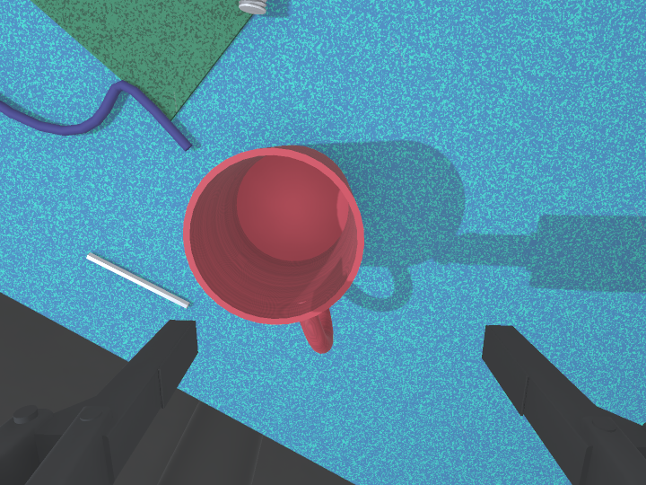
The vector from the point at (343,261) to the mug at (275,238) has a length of 7.6cm.
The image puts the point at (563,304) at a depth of 28.9cm.
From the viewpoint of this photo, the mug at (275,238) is 27.7cm away.
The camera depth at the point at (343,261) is 21.6cm.
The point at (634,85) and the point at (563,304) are 14.7cm apart.
